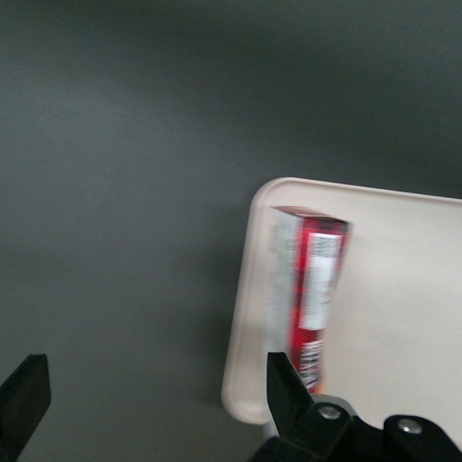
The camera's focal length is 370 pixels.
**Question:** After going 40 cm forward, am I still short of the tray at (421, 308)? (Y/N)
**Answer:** N

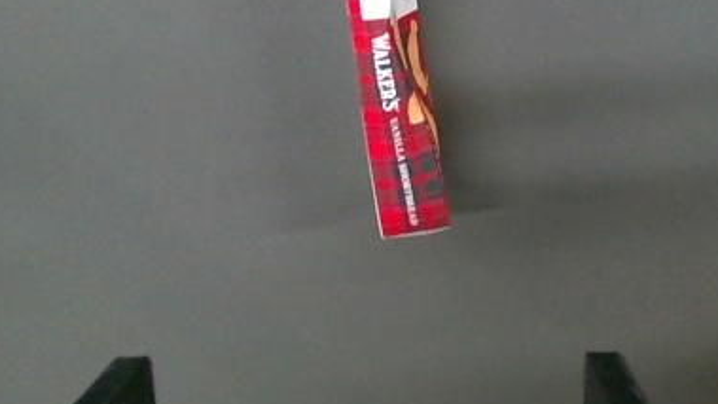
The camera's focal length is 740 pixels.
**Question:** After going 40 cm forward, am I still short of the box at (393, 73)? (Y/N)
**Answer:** N

